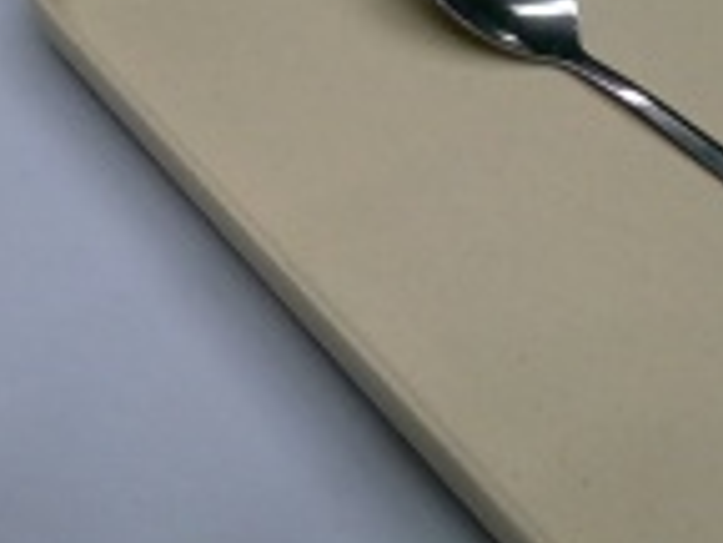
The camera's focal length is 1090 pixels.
<question>Work out how far the spot at (303, 369) is from the camera's viewpoint. I need it in centimetres. Leave out the unit.</question>
<answer>18</answer>
<question>Work out how far the spot at (358, 87) is from the camera's viewpoint. I need it in centimetres. Leave out the unit.</question>
<answer>22</answer>
<question>Work out how far the spot at (158, 304) is from the camera's viewpoint. I need it in centimetres. Leave out the unit.</question>
<answer>18</answer>
<question>Work out how far the spot at (308, 233) is from the camera's viewpoint. I need it in centimetres. Leave out the unit.</question>
<answer>20</answer>
<question>Work out how far the spot at (479, 98) is from the camera's viewpoint. I need it in centimetres. Leave out the unit.</question>
<answer>22</answer>
